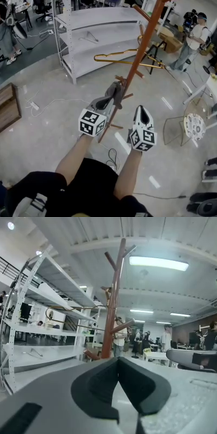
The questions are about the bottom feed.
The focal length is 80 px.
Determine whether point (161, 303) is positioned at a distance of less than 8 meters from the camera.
Yes.
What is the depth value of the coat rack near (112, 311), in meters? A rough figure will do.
Relative to the camera, the coat rack near (112, 311) sits at a depth of 0.31 meters.
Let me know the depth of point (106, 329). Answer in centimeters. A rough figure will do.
The camera sees point (106, 329) at a depth of 30 centimeters.
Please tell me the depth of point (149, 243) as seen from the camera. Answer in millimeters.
The range from the camera to point (149, 243) is 883 millimeters.
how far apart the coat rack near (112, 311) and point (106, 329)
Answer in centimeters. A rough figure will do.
The distance of the coat rack near (112, 311) from point (106, 329) is about 7 centimeters.
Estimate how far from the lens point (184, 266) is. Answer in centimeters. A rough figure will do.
Relative to the camera, point (184, 266) sits at a depth of 91 centimeters.
